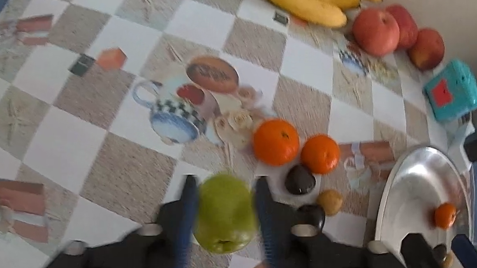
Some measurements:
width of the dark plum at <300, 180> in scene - 2.6 cm
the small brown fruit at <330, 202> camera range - 19.4 cm
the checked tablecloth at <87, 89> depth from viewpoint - 21.2 cm
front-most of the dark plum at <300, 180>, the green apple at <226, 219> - The green apple
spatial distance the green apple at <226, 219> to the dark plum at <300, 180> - 10.7 cm
